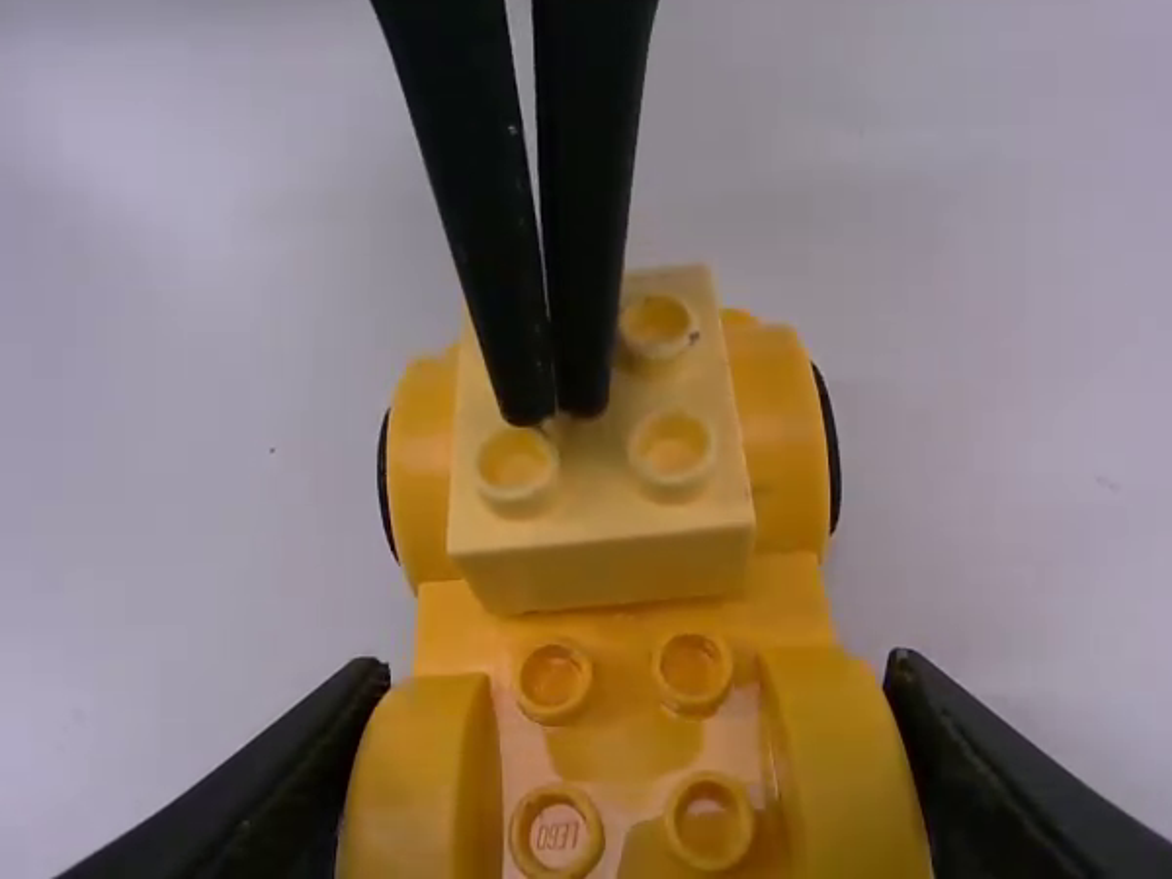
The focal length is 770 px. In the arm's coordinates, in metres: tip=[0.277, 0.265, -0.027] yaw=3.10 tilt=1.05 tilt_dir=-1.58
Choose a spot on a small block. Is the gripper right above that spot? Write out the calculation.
Small block: pixel (602, 567)
Where the gripper would land: (632, 700)
Offset right in the picture ≈ -0.001 m
Offset up in the picture ≈ 0.008 m
Picture right, in the arm's axes = (cos(yaw), sin(yaw)) = (cos(3.10), sin(3.10)) = (-0.999, 0.042)
Picture up, in the arm's axes = (-sin(yaw), cos(yaw)) = (-0.042, -0.999)
Move = offset right × picture right + offset up × picture up = -0.001 × (-0.999, 0.042) + 0.008 × (-0.042, -0.999) = (0.001, -0.008) m
New position = tip + move = (0.277, 0.265) + (0.001, -0.008) = (0.278, 0.257) m
Distance to move = √(0.001² + (-0.008)²) = 0.008 m
Lined up (within 0.02 m)? 0.008 < 0.02, so yes
